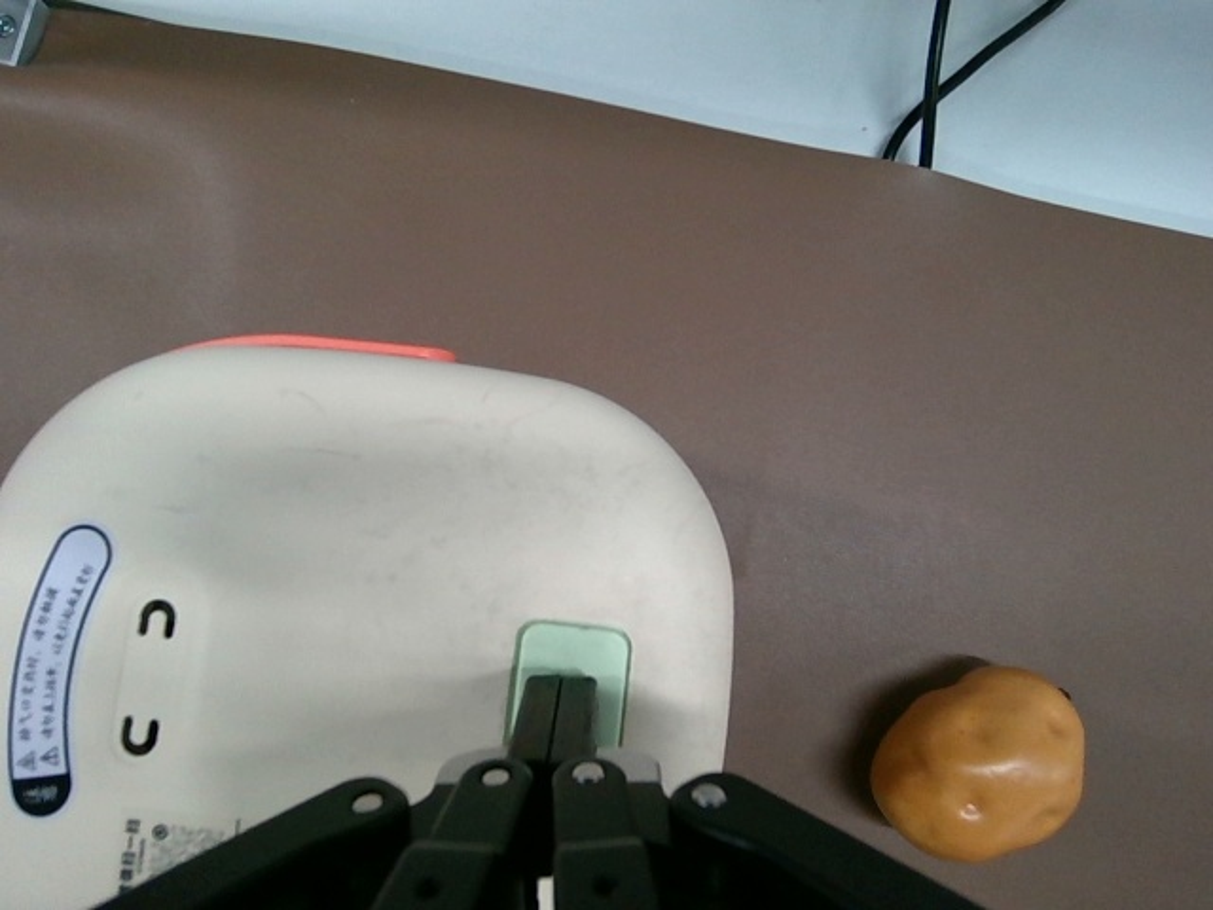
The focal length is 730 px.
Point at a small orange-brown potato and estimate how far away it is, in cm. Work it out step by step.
Pixel: (980, 759)
Edge pixels: (884, 816), (1079, 719)
Apparent size = sqrt((1079 - 884)^2 + (816 - 719)^2) = 218 px
Actual size: about 9.0 cm
Depth = focal length * actual size / apparent size = 730 * 9.0 / 218 = 30.1 cm
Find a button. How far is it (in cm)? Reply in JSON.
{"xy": [579, 645], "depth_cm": 16.4}
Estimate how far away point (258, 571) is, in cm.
16.7
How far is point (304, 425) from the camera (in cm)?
17.2
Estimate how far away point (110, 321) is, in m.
0.36
